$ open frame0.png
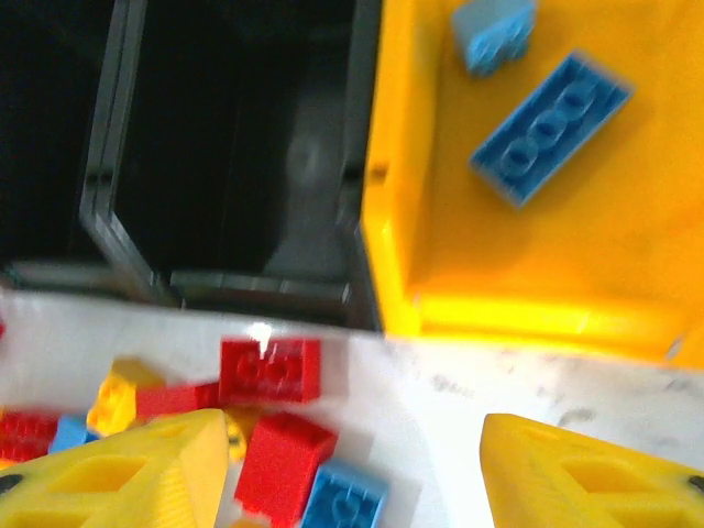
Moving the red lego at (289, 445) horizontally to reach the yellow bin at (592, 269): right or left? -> Right.
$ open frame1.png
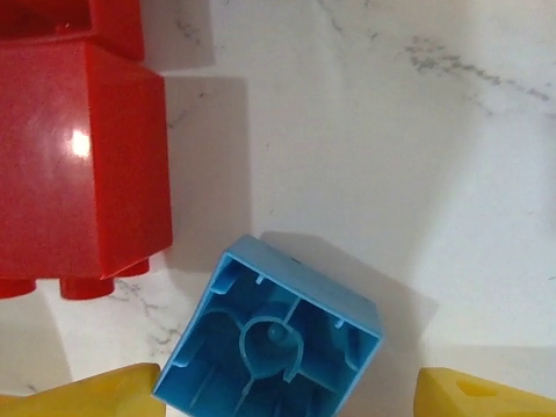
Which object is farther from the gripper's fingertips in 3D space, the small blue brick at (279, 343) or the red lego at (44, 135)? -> The red lego.
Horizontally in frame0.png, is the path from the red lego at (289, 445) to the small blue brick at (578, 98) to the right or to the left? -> Right.
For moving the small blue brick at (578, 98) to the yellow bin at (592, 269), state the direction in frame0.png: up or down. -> Down.
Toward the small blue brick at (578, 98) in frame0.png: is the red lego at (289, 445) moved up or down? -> Up.
